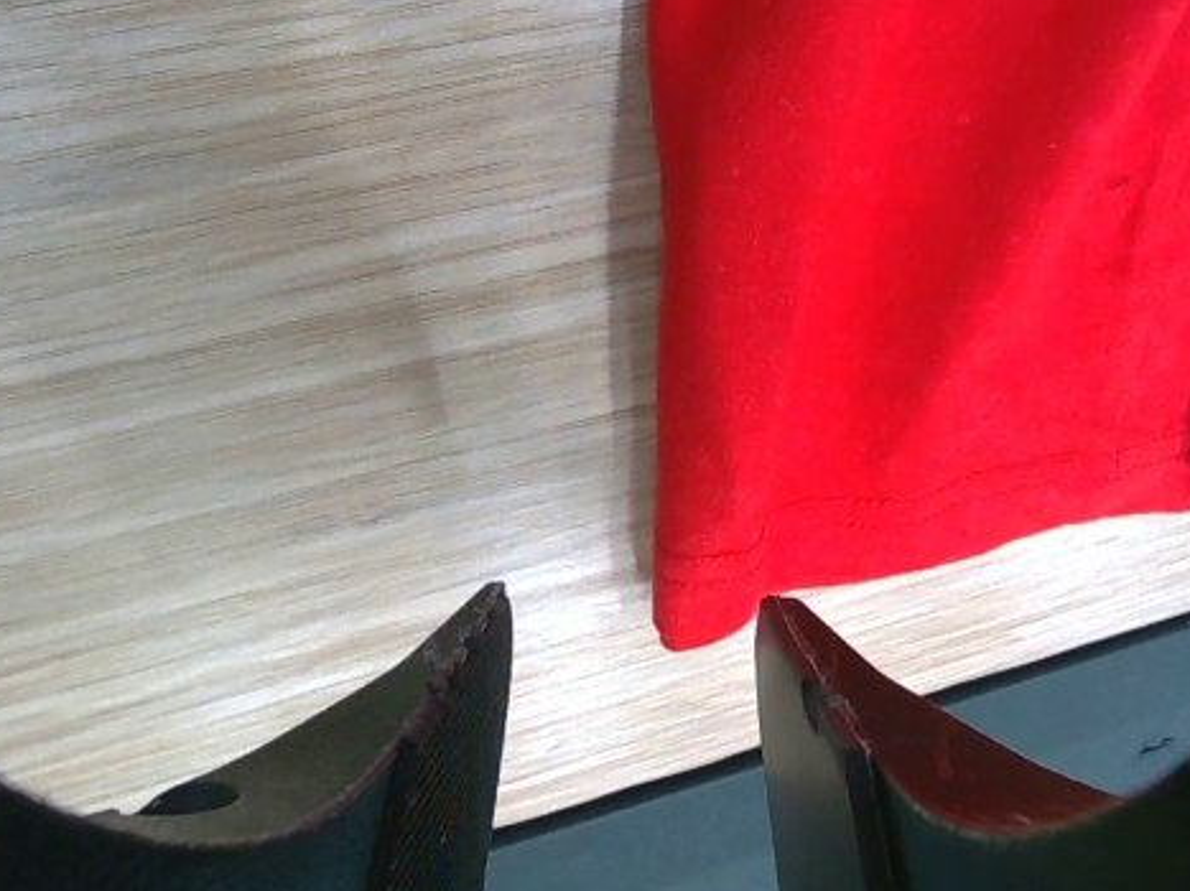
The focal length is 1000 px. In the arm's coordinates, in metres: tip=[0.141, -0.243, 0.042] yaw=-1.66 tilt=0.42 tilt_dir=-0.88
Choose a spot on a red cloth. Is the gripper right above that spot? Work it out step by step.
Red cloth: at (1071, 184)
Spot straight below the gripper: (583, 495)
Gap right in the image ≈ 0.077 m
Gap up in the image ≈ 0.053 m
Image right, in the arm's axes = (cos(yaw), sin(yaw)) = (cos(-1.66), sin(-1.66)) = (-0.089, -0.996)
Image up, in the arm's axes = (-sin(yaw), cos(yaw)) = (0.996, -0.089)
Move = gap right × image right + gap up × image up = 0.077 × (-0.089, -0.996) + 0.053 × (0.996, -0.089) = (0.046, -0.081) m
Goal = tip + move = (0.141, -0.243) + (0.046, -0.081) = (0.187, -0.324) m
Distance to move = √(0.046² + (-0.081)²) = 0.093 m
Lined up (within 0.02 m)? 0.093 ≥ 0.02, so no
